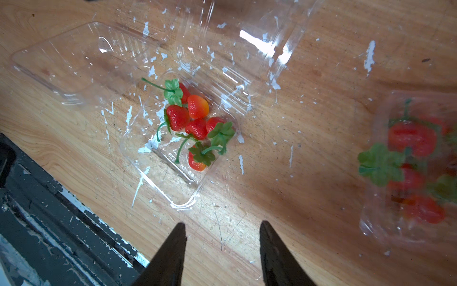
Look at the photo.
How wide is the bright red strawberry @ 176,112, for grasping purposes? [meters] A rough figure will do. 0.02 meters.
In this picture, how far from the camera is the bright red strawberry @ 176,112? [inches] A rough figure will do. 7 inches.
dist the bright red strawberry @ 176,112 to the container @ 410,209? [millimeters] 232 millimeters.
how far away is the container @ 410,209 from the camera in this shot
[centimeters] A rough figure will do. 14 centimeters.
